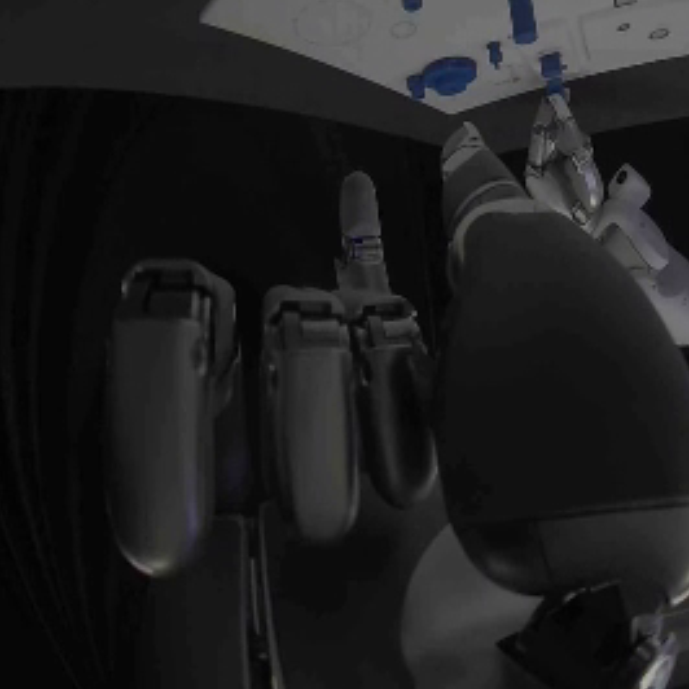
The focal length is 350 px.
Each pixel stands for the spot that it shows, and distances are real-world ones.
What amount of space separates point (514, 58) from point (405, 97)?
6.15 inches

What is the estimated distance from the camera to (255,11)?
208 millimetres

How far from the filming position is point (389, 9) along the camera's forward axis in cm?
21.4

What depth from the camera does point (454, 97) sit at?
1.293ft

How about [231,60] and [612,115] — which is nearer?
[231,60]

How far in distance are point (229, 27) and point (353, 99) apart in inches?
8.38

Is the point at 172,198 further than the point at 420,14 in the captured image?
Yes

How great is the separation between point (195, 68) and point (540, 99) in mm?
464

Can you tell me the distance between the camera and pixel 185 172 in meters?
0.74

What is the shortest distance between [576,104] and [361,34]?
15.98 inches

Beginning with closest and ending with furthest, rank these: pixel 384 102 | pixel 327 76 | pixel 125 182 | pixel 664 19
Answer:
1. pixel 664 19
2. pixel 327 76
3. pixel 384 102
4. pixel 125 182

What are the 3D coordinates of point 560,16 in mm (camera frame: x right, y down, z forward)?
(176, -223, 198)

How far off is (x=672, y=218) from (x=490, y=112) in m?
1.08

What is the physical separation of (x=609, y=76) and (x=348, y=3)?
0.38 metres

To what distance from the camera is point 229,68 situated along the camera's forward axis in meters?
0.29

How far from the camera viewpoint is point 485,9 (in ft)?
0.62

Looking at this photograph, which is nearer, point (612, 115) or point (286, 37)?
point (286, 37)

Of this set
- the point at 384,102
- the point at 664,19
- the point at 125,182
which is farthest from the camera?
the point at 125,182

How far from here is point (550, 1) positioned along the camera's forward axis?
0.18 m

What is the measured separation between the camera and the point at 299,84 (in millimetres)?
343

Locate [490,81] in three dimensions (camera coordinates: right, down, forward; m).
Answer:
(0.171, -0.257, 0.345)

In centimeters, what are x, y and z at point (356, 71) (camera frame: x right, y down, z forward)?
(0.2, -22.4, 31.5)

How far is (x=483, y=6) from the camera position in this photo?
0.18m
